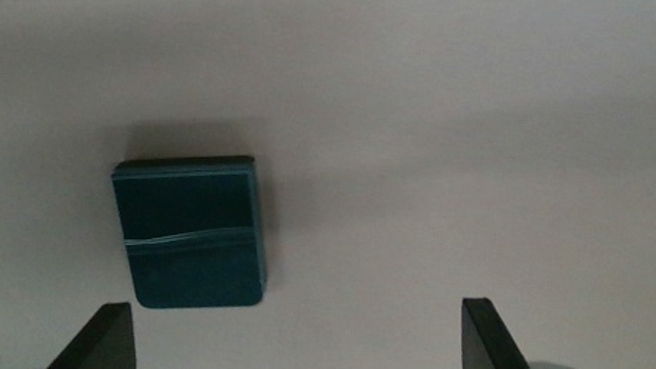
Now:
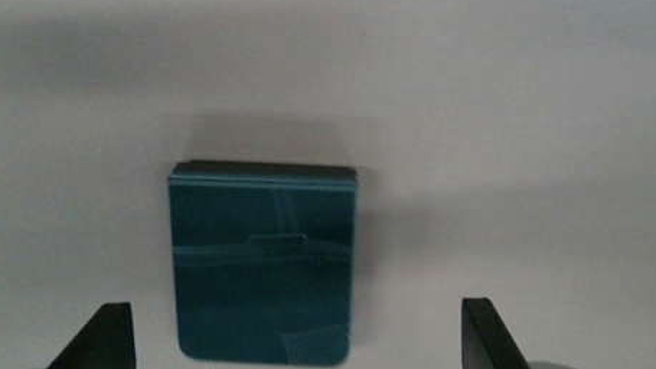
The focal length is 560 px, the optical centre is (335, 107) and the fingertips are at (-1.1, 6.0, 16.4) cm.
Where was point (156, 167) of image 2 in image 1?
[100, 166]
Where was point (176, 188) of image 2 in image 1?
[121, 182]
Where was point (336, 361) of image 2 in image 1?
[254, 301]
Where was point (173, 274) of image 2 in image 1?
[126, 252]
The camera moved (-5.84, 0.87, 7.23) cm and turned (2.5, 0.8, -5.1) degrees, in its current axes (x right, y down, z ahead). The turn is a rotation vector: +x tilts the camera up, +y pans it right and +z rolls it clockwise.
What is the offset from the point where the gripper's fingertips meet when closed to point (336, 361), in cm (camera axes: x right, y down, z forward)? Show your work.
In image 1: (254, 301)
Lens distortion: small
With the camera's turn undone = (254, 301) rotated by (-2.5, -0.8, 5.1) degrees = (226, 321)
Parallax in x = 226 - 336 = -110 px
Pixels from centre = 226 - 335 = -109 px
Depth = (focal length · move right - pixels from centre · move ahead) / parallax = (560 · (-5.84) - (-109) · 7.23) / (-110) = (-3270.4 - (-788.07)) / (-110) = -2482.33 / (-110) = 22.6 cm
Right of the camera = (x - centre x) · depth / focal length = (336 - 335) · 22.6 / 560 = 0.0 cm
Down from the camera = (y - centre y) · depth / focal length = (361 - 107) · 22.6 / 560 = 10.3 cm
Offset = (right, down, depth) - fingertips = (0.0, 10.3, 22.6) - (-1.1, 6.0, 16.4) = (1.1, 4.3, 6.2) cm
Is that point where the fingertips would close? no
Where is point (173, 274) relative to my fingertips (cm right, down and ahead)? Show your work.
In image 1: (126, 252)
Lens distortion: small
With the camera's turn undone = (126, 252) rotated by (-2.5, -0.8, 5.1) degrees = (101, 259)
Parallax in x = 101 - 173 = -72 px
Pixels from centre = 101 - 335 = -234 px
Depth = (focal length · move right - pixels from centre · move ahead) / parallax = (560 · (-5.84) - (-234) · 7.23) / (-72) = (-3270.4 - (-1691.82)) / (-72) = -1578.58 / (-72) = 21.9 cm
Right of the camera = (x - centre x) · depth / focal length = (173 - 335) · 21.9 / 560 = -6.3 cm
Down from the camera = (y - centre y) · depth / focal length = (274 - 107) · 21.9 / 560 = 6.5 cm
Offset = (right, down, depth) - fingertips = (-6.3, 6.5, 21.9) - (-1.1, 6.0, 16.4) = (-5.2, 0.5, 5.5) cm
Is that point where the fingertips would close? no
